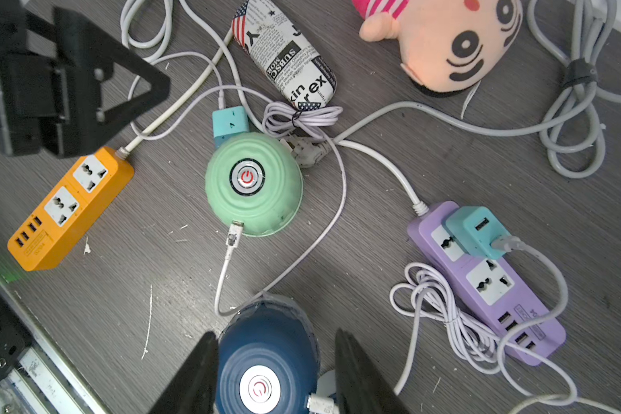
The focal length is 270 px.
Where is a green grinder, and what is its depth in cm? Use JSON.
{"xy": [254, 184], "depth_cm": 21.4}
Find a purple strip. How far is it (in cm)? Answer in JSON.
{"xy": [495, 280], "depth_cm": 26.4}
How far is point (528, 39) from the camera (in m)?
0.323
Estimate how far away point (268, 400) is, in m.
0.193
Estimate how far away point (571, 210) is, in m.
0.293
